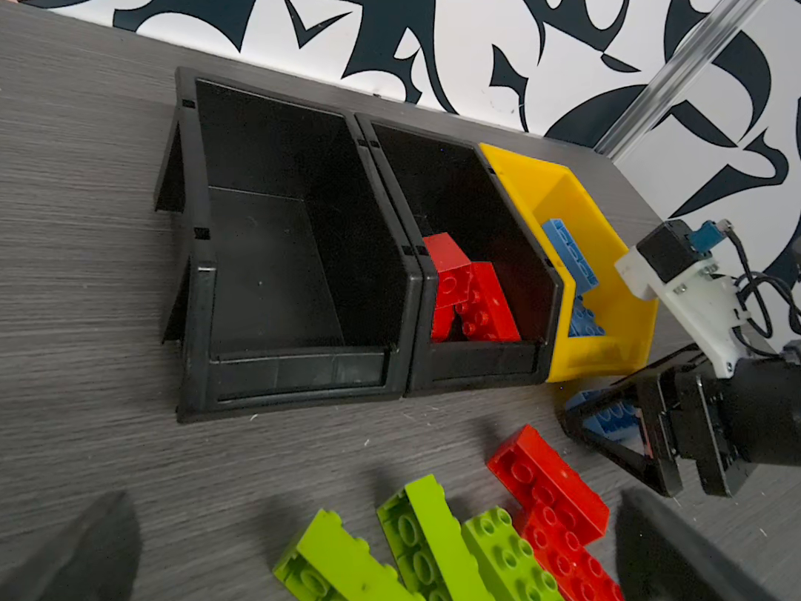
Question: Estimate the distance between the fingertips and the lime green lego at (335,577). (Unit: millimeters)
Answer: 134 mm.

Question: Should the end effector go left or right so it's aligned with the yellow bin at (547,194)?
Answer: Right.

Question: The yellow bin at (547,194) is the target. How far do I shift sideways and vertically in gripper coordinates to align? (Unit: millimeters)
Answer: Right 179 mm and down 93 mm.

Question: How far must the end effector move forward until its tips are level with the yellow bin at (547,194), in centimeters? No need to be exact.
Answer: 39 cm.

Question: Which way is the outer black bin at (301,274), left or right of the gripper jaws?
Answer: Left.

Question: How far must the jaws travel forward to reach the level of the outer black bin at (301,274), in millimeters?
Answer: 235 mm.

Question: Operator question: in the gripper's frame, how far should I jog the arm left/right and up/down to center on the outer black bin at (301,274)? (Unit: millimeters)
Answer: Left 43 mm and down 86 mm.

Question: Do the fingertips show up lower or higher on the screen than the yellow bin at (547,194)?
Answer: Lower.

